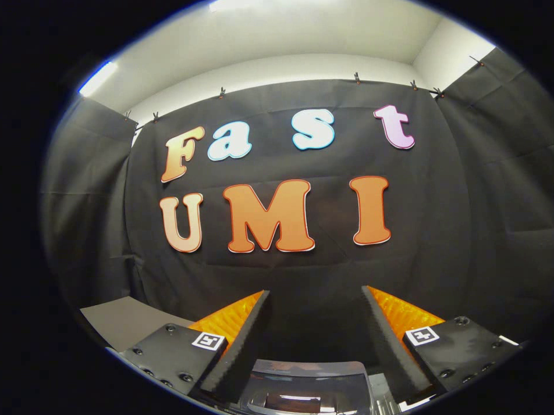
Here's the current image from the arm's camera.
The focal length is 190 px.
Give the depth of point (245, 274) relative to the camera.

About 78.1 cm

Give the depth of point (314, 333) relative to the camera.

About 68.6 cm

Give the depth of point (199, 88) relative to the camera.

About 128.3 cm

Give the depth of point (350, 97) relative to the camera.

About 79.9 cm

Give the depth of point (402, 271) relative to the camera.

About 64.2 cm

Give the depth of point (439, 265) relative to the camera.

About 59.7 cm

